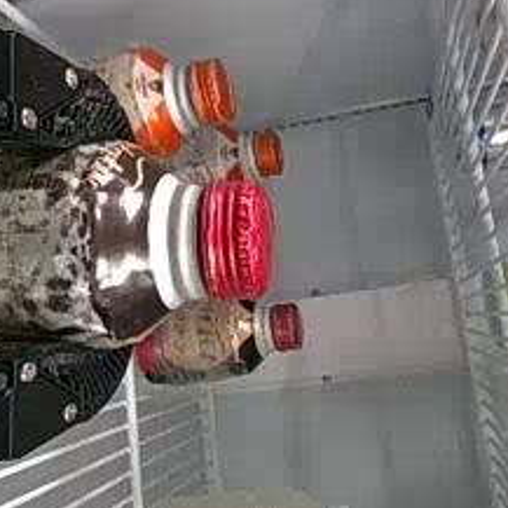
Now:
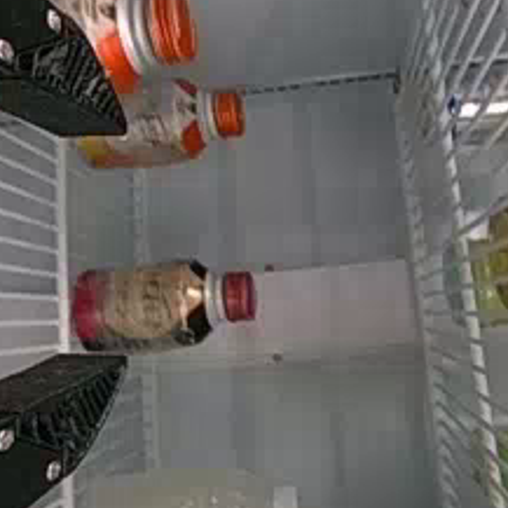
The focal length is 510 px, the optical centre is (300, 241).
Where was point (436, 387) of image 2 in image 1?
[484, 406]
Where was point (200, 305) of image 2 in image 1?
[250, 337]
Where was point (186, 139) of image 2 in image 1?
[230, 180]
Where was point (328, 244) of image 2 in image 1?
[371, 267]
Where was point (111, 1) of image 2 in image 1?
[158, 76]
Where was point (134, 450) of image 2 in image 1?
[196, 470]
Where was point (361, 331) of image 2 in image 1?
[407, 350]
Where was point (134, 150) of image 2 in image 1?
hidden
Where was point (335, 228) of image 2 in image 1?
[377, 251]
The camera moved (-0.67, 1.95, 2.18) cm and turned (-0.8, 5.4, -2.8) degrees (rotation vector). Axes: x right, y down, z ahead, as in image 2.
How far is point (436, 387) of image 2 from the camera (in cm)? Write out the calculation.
Same point in image 1: (484, 406)
Lens distortion: small
Without the rotation = (484, 406) rotated by (0.8, -5.4, 2.8) degrees = (423, 401)
Parallax in y = 401 - 387 = 14 px
Pixels from centre = 401 - 241 = 160 px
Depth = (focal length * move down - pixels from centre * move ahead) / parallax = (510 * 1.95 - 160 * 2.18) / 14 = (994.5 - 348.8) / 14 = 645.7 / 14 = 46.1 cm
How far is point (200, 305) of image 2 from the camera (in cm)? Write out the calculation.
Same point in image 1: (250, 337)
Lens distortion: small
Without the rotation = (250, 337) rotated by (0.8, -5.4, 2.8) degrees = (197, 327)
Parallax in y = 327 - 305 = 22 px
Pixels from centre = 327 - 241 = 86 px
Depth = (focal length * move down - pixels from centre * move ahead) / parallax = (510 * 1.95 - 86 * 2.18) / 22 = (994.5 - 187.48) / 22 = 807.02 / 22 = 36.7 cm
